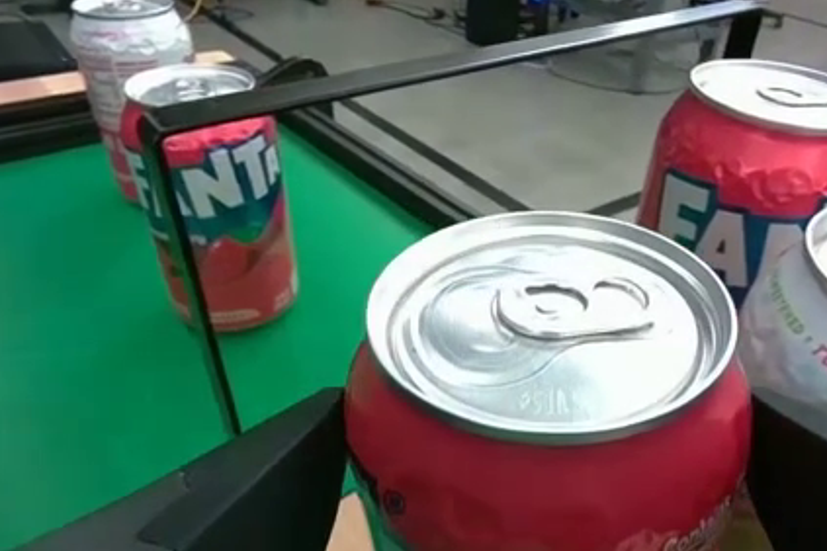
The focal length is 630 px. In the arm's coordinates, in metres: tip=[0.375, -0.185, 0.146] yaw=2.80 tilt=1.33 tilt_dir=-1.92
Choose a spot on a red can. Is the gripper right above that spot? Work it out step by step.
Red can: at (548, 452)
Where the gripper would land: (559, 419)
Error right in the picture ≈ -0.005 m
Error up in the picture ≈ -0.024 m
Picture right, in the arm's axes = (cos(yaw), sin(yaw)) = (cos(2.80), sin(2.80)) = (-0.942, 0.335)
Picture up, in the arm's axes = (-sin(yaw), cos(yaw)) = (-0.335, -0.942)
Move = error right * picture right + error up * picture up = -0.005 * (-0.942, 0.335) + (-0.024) * (-0.335, -0.942) = (0.013, 0.021) m
New position = tip + move = (0.375, -0.185) + (0.013, 0.021) = (0.388, -0.164) m
Length of the move = sqrt(0.013^2 + 0.021^2) = 0.025 m
Lined up (within 0.02 m)? 0.025 >= 0.02, so no
